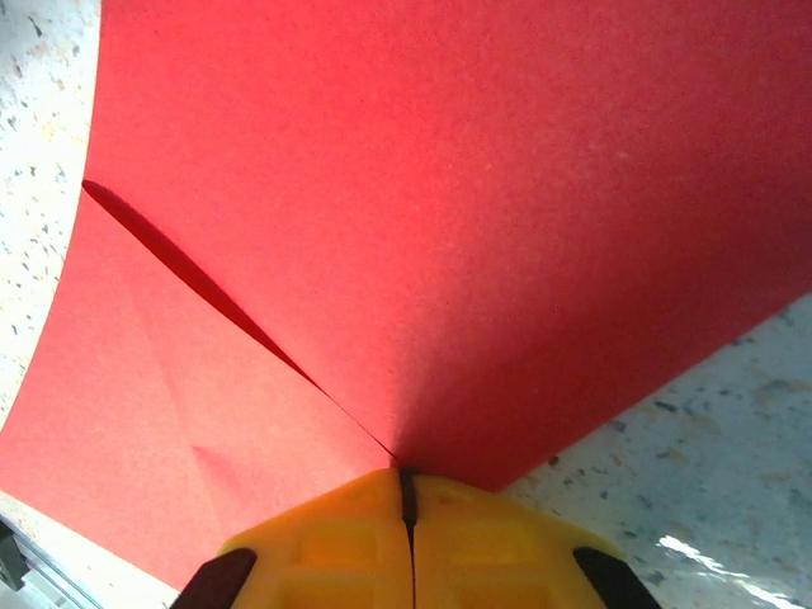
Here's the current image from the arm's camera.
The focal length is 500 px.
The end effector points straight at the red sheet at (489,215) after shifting 0.8 centimeters to the right and 5.6 centimeters up.
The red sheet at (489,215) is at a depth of 5.9 centimeters.
